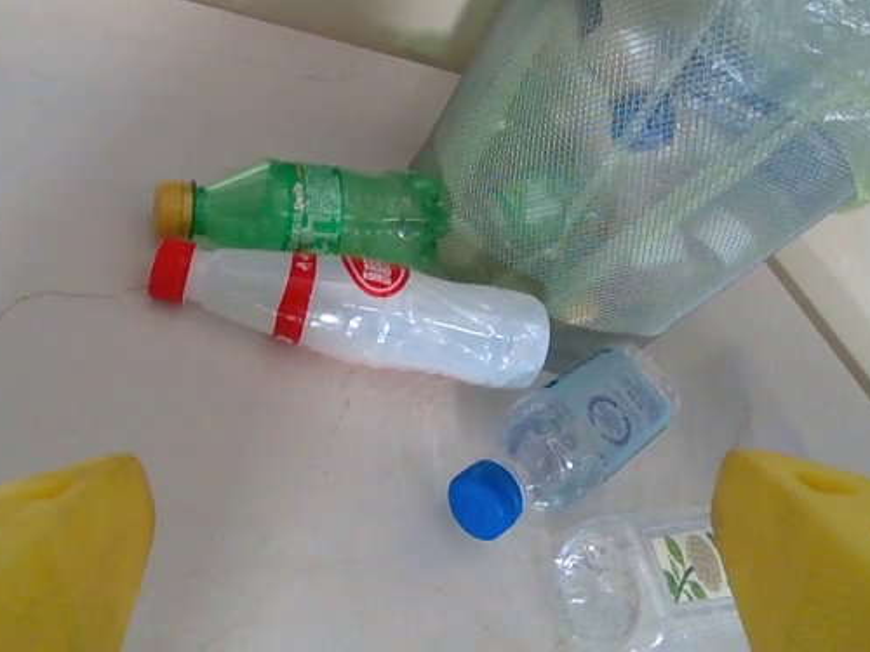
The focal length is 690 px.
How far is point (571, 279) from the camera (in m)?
0.391
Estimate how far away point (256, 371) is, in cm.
33.5
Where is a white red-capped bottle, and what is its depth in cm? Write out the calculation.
Pixel: (362, 312)
Opposite edges: (152, 268), (548, 348)
Span in the image = √((548 − 152)² + (348 − 268)²) = 404 px
Actual span ≈ 20.3 cm
Depth = focal length × actual span ÷ span in the image = 690 × 20.3 ÷ 404 = 34.7 cm
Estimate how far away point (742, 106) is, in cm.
30.5
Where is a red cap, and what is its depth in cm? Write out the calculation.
Pixel: (173, 259)
Opposite edges: (163, 300), (178, 241)
Span in the image = √((178 − 163)² + (300 − 241)²) = 61 px
Actual span ≈ 2.9 cm
Depth = focal length × actual span ÷ span in the image = 690 × 2.9 ÷ 61 = 32.8 cm
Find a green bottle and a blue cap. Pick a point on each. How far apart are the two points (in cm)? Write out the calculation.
Green bottle: pixel (289, 207), depth ≈ 35.1 cm
Blue cap: pixel (486, 496), depth ≈ 30.0 cm
Gap in the image plane ≈ 16.1 cm
Depth gap = 35.1 − 30.0 = 5.1 cm
Straight-line distance = √(gap in the image plane² + depth gap²) = √(16.1² + 5.1²) = 16.9 cm
